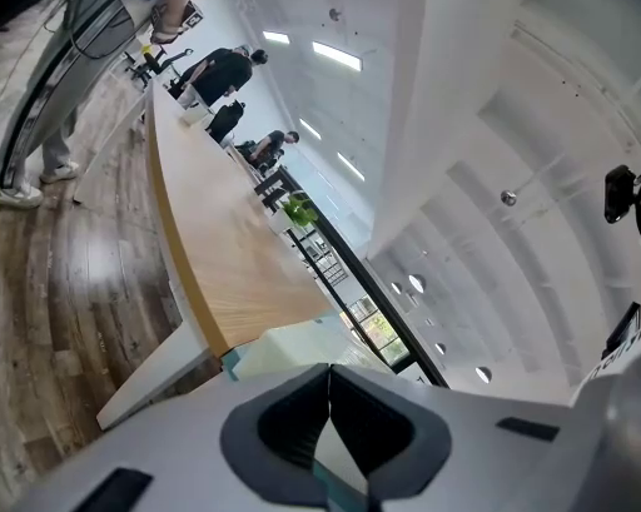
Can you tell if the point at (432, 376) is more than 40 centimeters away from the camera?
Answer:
Yes.
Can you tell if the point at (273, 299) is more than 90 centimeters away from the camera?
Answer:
No.
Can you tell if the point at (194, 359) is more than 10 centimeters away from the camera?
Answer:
Yes.
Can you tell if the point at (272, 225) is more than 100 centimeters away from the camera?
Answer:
No.
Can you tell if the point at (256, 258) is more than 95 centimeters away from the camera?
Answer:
No.
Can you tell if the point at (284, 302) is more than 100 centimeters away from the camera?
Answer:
No.
